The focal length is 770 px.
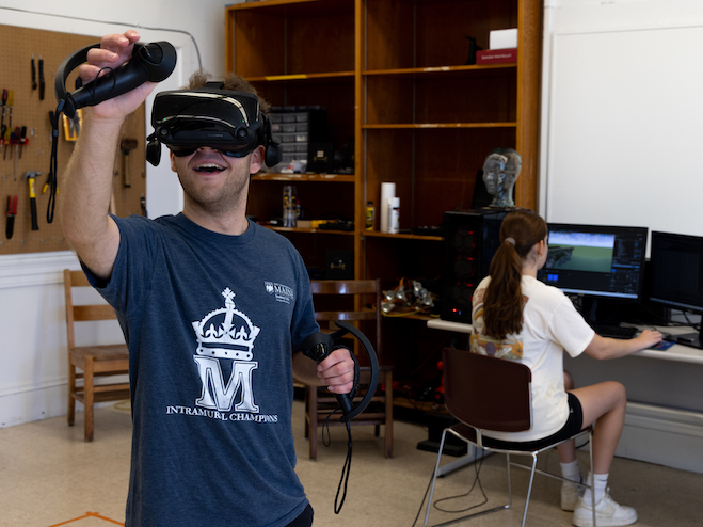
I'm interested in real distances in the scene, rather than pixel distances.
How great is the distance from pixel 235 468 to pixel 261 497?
0.07 meters

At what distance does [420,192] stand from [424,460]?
5.70 ft

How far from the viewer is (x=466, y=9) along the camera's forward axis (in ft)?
14.8

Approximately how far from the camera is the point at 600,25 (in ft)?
12.7

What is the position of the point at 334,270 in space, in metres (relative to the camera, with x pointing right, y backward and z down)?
(-0.10, -4.61, 0.04)

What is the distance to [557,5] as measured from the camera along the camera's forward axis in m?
4.01

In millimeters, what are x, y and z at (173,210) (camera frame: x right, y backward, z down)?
(-1161, -5090, -345)

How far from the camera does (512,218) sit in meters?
2.97

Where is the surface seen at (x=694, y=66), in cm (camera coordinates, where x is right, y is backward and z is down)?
(164, -363, -94)

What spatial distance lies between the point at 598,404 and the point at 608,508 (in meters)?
0.44

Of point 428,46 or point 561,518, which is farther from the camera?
point 428,46

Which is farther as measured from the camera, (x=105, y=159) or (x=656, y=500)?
(x=656, y=500)

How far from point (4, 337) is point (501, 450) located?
292 centimetres

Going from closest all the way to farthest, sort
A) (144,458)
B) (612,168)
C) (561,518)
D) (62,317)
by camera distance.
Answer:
(144,458) < (561,518) < (612,168) < (62,317)

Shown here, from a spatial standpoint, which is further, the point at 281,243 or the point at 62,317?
the point at 62,317

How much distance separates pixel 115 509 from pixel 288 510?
7.18 ft

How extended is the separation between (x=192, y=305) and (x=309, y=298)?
0.31m

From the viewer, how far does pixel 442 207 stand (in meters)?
4.74

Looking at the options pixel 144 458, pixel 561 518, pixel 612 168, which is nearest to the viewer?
pixel 144 458

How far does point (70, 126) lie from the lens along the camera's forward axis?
435cm

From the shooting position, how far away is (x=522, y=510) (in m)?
3.24

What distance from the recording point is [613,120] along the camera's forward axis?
389 centimetres

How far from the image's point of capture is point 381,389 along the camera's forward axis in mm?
4159
